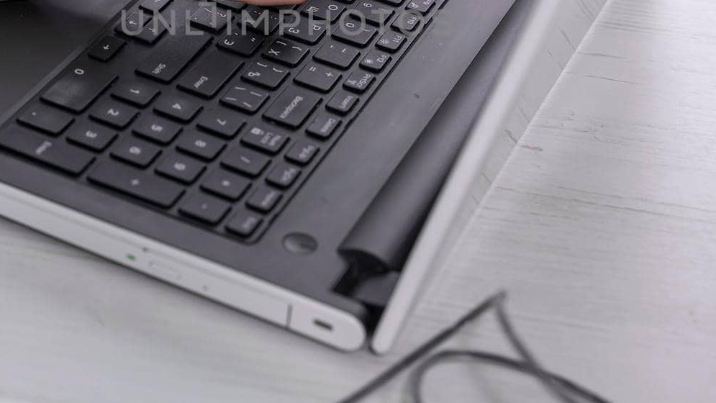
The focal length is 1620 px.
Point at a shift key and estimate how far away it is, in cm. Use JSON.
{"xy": [172, 55], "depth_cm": 67.1}
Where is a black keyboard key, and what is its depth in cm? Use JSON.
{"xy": [42, 149], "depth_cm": 62.4}
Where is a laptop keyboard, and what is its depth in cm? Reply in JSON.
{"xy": [270, 69], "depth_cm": 66.7}
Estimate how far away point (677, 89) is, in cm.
72.5
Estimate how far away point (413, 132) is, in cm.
65.0
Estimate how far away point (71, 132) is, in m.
0.631
